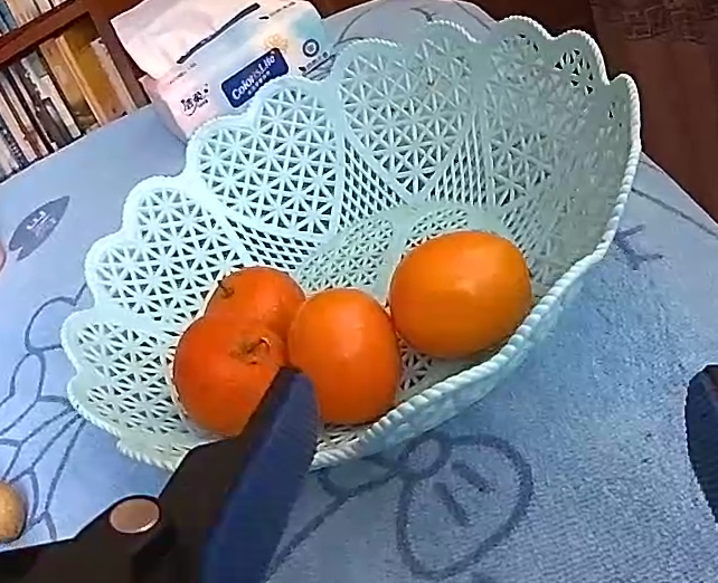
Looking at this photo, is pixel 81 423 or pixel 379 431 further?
pixel 81 423

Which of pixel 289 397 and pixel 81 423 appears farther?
pixel 81 423

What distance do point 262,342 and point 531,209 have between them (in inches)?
4.37

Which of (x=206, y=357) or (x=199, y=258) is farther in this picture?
(x=199, y=258)

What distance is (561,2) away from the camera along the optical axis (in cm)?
119.4

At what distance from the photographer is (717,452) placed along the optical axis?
0.300 ft

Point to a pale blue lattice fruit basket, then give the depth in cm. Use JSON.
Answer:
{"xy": [393, 155], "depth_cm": 30.3}

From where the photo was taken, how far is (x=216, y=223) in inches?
11.90

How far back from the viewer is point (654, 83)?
881 millimetres

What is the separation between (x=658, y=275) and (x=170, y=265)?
0.635 feet

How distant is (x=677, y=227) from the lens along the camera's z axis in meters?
0.224

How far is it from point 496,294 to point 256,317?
0.271ft

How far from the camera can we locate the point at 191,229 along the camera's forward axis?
0.298m

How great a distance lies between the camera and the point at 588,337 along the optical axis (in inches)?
8.01

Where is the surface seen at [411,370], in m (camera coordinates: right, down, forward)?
(0.016, 0.026, 0.222)

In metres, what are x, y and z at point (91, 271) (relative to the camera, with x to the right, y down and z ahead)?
(-0.108, -0.005, 0.261)

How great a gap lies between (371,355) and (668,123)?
2.878 ft

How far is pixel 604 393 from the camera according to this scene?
0.187 m
